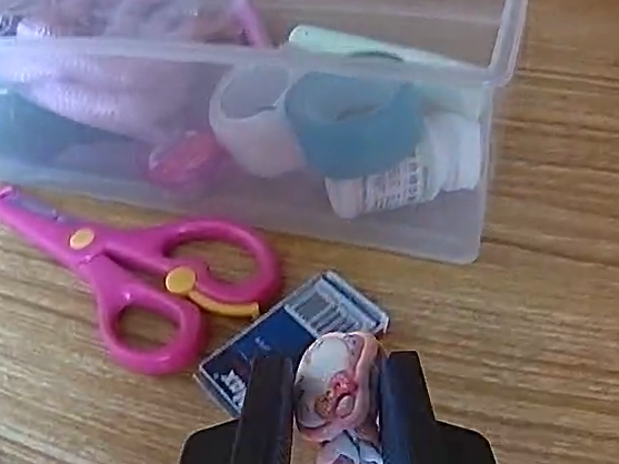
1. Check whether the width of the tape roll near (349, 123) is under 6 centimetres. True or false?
True
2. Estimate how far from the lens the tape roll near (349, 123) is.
About 18.0 centimetres
